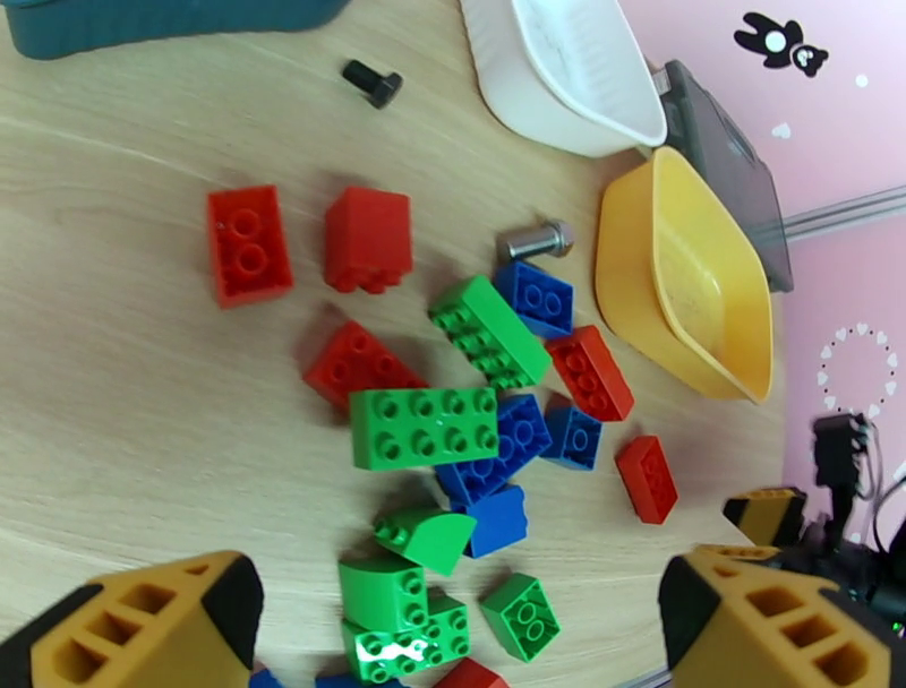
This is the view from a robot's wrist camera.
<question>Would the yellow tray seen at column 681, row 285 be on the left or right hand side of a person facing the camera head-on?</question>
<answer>Left</answer>
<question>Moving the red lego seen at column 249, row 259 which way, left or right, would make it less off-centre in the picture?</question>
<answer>Right</answer>
